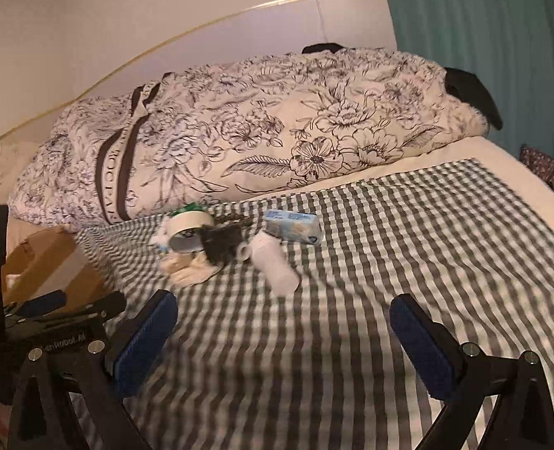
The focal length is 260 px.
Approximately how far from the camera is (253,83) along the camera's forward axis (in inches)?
23.36

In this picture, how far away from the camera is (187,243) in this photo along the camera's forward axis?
370 mm

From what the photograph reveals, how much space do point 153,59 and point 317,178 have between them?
1273mm

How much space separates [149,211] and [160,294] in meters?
0.49

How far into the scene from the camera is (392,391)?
16.1 centimetres

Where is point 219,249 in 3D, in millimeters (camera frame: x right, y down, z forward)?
(-77, 32, 334)

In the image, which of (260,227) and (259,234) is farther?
(260,227)

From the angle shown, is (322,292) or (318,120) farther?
(318,120)

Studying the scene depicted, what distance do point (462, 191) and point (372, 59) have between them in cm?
47.0

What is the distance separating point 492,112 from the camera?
46.5 cm

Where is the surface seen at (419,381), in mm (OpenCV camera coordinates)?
(115, 130, 157)

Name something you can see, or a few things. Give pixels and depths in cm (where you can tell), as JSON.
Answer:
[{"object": "white bottle", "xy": [274, 262], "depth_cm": 30.0}, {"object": "teal curtain", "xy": [513, 44]}, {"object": "small blue box", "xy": [293, 227], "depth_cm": 33.3}, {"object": "folded floral duvet", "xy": [243, 140], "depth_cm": 49.2}, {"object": "crumpled cream cloth", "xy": [189, 268], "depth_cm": 34.4}, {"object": "cardboard box", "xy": [42, 264]}]

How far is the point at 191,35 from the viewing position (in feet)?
3.23

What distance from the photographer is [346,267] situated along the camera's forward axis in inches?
11.71

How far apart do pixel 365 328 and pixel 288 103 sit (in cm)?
46.6

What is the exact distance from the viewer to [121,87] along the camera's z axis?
1188mm

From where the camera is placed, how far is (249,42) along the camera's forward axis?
983 mm
